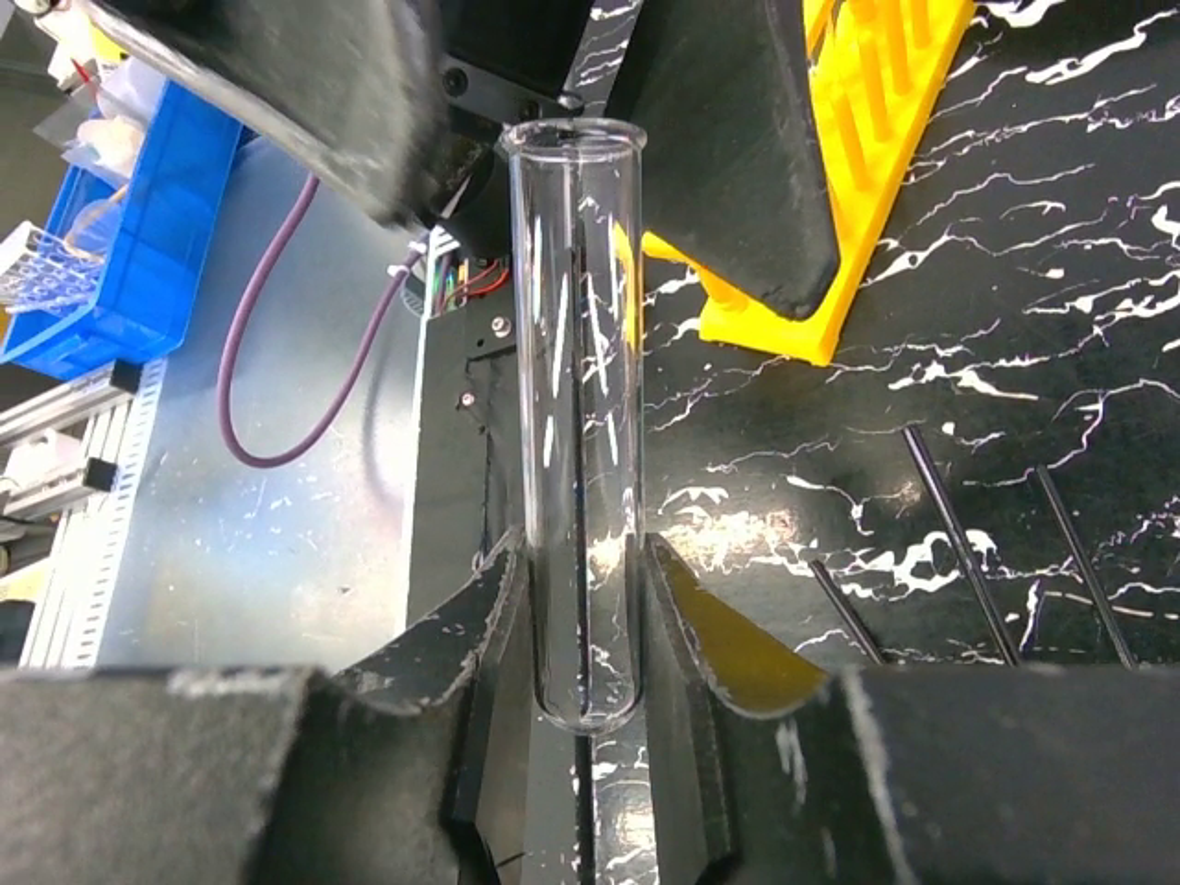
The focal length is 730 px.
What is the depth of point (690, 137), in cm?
14.2
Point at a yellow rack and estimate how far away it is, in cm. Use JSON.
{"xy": [878, 54], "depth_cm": 38.8}
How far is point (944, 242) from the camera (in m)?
0.37
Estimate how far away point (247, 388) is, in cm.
63.0
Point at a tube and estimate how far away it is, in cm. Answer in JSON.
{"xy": [576, 166], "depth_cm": 10.4}
